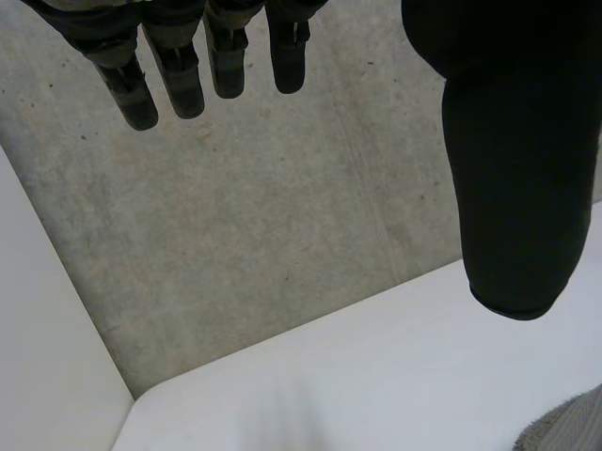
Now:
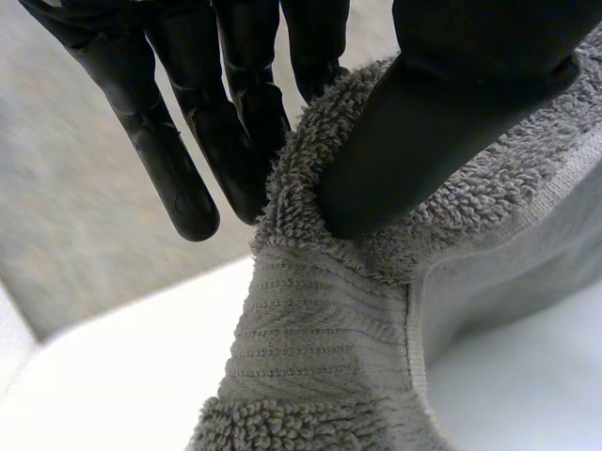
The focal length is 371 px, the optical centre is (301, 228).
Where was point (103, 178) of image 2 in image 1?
[190, 241]
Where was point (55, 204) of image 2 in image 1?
[148, 267]
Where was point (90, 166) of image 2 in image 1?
[178, 230]
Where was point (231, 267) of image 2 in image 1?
[312, 325]
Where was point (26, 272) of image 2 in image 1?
[124, 331]
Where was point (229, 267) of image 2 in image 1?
[310, 325]
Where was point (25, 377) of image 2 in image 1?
[122, 437]
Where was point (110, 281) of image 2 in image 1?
[196, 338]
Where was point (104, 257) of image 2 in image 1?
[191, 316]
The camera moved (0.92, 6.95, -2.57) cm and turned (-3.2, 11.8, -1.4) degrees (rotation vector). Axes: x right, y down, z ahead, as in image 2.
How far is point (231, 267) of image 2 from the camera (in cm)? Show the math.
Match in image 1: (312, 325)
Lens distortion: small
Corrected for the turn = (312, 325) rotated by (3.2, -11.8, 1.4) degrees = (233, 304)
Parallax in y = 304 − 267 = 37 px
Pixels from centre = 304 − 228 = 76 px
Depth = (focal length × move down − pixels from centre × move ahead) / parallax = (371 × 6.95 − 76 × (-2.57)) / 37 = (2578.45 − (-195.32)) / 37 = 2773.77 / 37 = 75.0 cm
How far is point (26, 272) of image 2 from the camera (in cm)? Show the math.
Match in image 1: (124, 331)
Lens distortion: small
Corrected for the turn = (124, 331) rotated by (3.2, -11.8, 1.4) degrees = (19, 315)
Parallax in y = 315 − 272 = 43 px
Pixels from centre = 315 − 228 = 87 px
Depth = (focal length × move down − pixels from centre × move ahead) / parallax = (371 × 6.95 − 87 × (-2.57)) / 43 = (2578.45 − (-223.59)) / 43 = 2802.04 / 43 = 65.2 cm
